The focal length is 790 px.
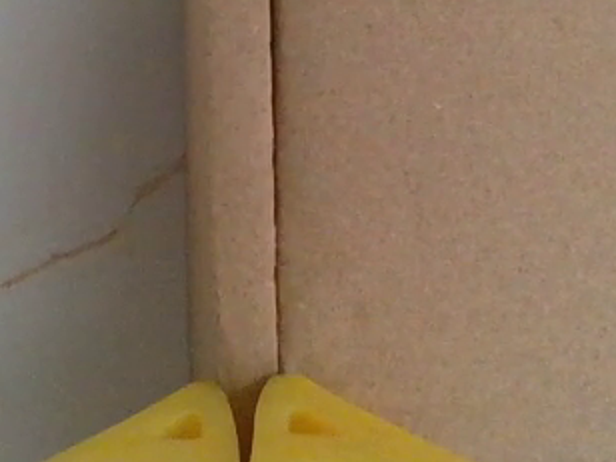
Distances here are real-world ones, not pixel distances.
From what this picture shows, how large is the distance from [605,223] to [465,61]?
0.030 meters

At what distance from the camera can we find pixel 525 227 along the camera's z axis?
107mm

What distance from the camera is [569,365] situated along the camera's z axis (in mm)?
112

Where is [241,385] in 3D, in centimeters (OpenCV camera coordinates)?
(-0.8, 1.8, 9.5)

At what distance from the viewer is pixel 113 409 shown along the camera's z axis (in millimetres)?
128

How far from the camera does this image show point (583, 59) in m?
0.104

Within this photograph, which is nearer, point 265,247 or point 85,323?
point 265,247

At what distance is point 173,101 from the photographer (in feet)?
0.421

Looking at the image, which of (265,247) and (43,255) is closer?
(265,247)

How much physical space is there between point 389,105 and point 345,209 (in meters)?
0.014

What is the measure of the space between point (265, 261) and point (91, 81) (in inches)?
1.82

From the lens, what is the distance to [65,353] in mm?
121

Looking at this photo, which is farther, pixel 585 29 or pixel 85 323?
pixel 85 323

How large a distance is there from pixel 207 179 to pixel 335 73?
0.067 feet

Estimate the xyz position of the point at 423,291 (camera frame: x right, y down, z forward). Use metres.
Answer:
(0.015, 0.007, 0.105)

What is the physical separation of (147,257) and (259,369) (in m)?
0.041

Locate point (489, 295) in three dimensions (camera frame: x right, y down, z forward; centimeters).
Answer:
(2.4, 0.8, 10.8)

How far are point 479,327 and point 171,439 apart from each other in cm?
4.7

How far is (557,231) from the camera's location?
0.108 metres

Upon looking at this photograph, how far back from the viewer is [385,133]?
0.325 feet

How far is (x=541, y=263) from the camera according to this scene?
4.26 inches
